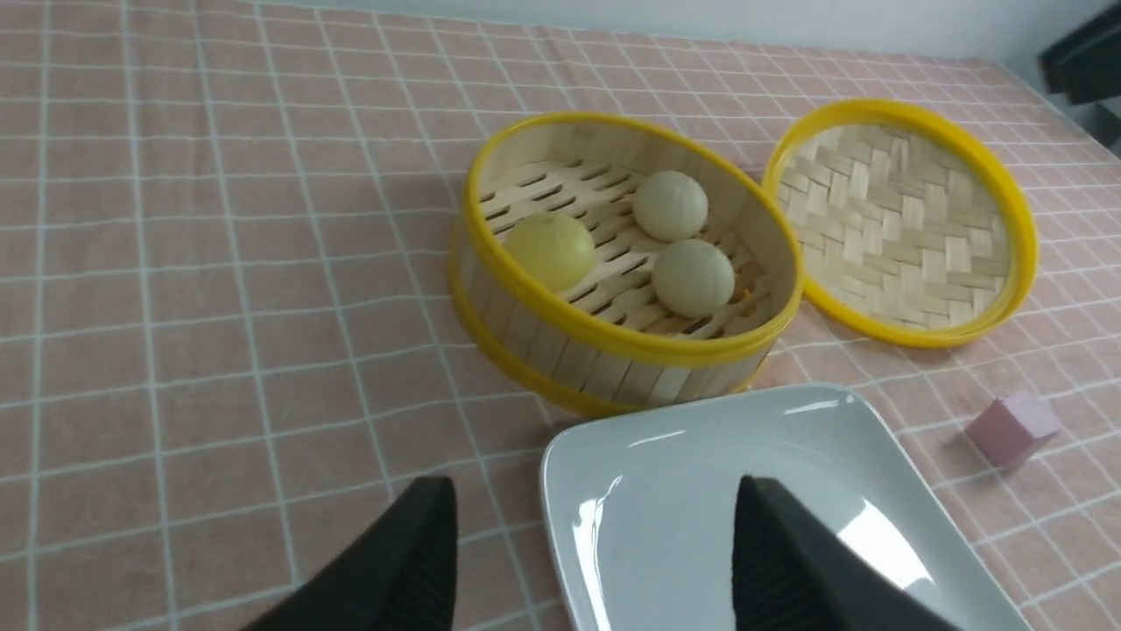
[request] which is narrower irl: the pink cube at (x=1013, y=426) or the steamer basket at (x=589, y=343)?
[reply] the pink cube
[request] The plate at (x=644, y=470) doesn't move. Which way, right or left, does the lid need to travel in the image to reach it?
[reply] left
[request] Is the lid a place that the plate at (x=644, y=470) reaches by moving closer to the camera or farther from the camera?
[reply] farther
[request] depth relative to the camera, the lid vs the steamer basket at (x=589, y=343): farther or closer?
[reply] farther
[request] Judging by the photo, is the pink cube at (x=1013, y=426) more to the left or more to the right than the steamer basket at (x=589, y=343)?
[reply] right
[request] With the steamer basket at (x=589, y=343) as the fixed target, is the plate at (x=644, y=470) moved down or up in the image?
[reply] up
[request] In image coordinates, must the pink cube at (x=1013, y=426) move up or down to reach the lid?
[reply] up
